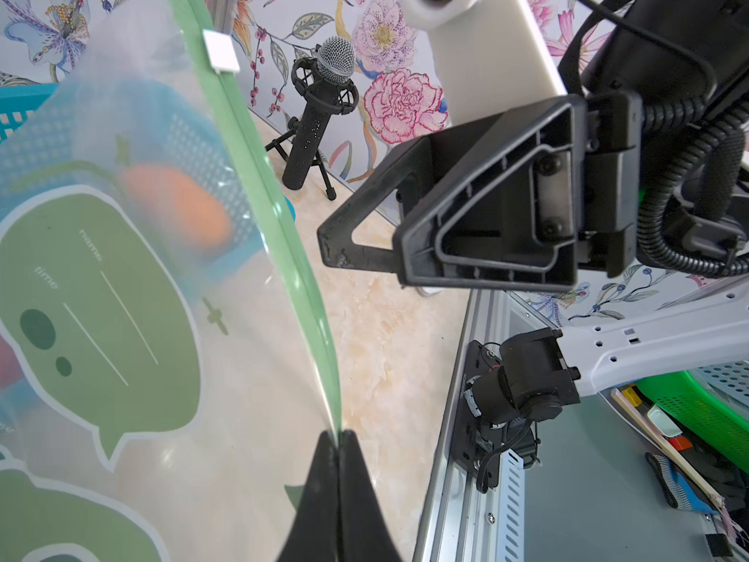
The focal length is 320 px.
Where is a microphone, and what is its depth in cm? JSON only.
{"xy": [322, 82], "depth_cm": 42.5}
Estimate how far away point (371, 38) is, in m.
0.575
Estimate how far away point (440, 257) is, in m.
0.099
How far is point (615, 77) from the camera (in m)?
0.156
